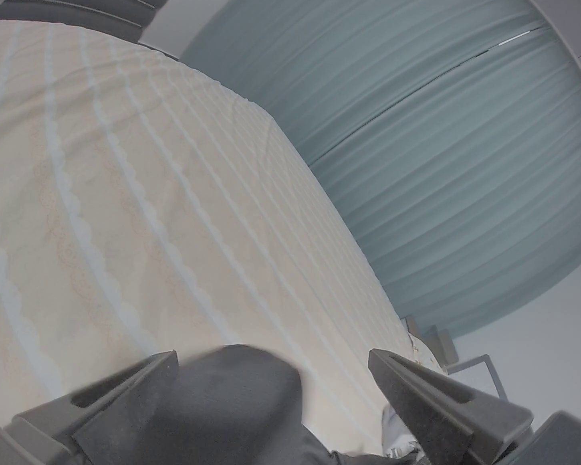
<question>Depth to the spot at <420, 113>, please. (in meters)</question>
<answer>I'd say 1.096 meters.</answer>
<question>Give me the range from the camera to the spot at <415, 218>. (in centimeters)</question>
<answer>Depth: 125.2 centimeters.</answer>
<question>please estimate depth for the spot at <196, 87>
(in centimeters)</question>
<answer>Its depth is about 49.3 centimeters.</answer>
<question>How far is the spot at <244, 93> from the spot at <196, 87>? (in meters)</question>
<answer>approx 1.144 meters</answer>
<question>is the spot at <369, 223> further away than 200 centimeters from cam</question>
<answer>No</answer>
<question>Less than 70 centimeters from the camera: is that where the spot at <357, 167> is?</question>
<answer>No</answer>
